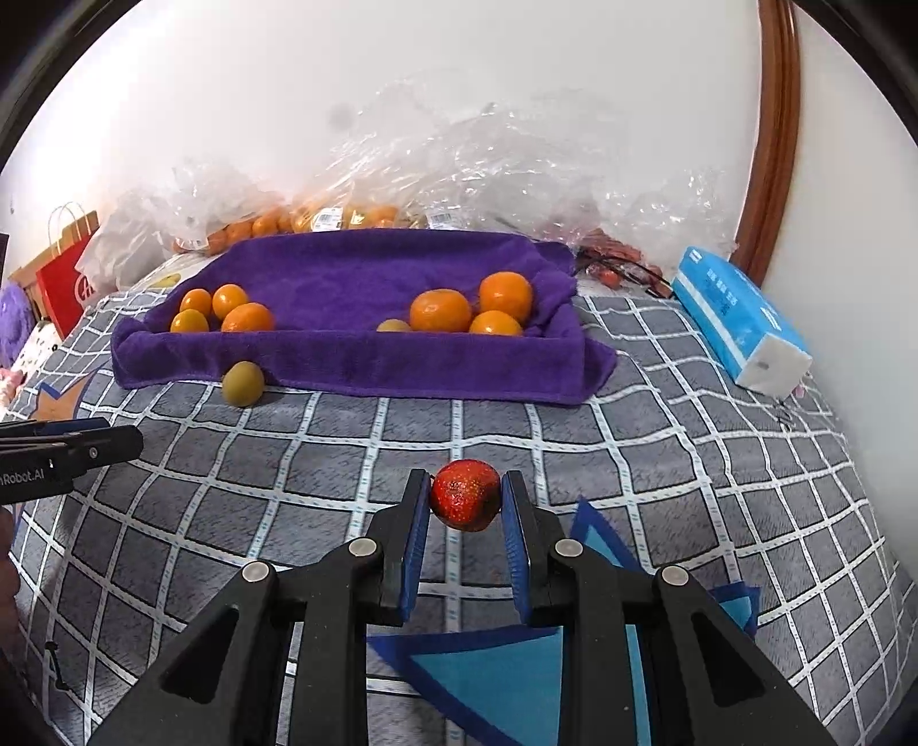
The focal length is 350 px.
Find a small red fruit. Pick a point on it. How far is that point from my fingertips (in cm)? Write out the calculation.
Where the fingertips would meet: pixel (468, 488), depth: about 12.9 cm
Small red fruit: pixel (465, 495), depth: about 10.6 cm
Forward = object depth - fingertip depth = 10.6 - 12.9 = -2.3 cm
Right of the fingertips: about -0.1 cm
Down from the fingertips: about -0.4 cm
Straight-line distance = sqrt(forward^2 + right^2 + down^2) = sqrt((-2.3)^2 + (-0.1)^2 + (-0.4)^2) = 2.3 cm
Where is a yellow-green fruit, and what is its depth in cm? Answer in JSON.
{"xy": [243, 383], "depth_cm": 17.7}
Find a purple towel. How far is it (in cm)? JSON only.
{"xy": [366, 275], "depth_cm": 31.8}
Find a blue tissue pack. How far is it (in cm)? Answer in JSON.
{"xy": [740, 322], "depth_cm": 21.6}
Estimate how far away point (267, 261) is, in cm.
31.8
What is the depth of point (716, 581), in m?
0.111
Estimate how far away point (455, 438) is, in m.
0.180
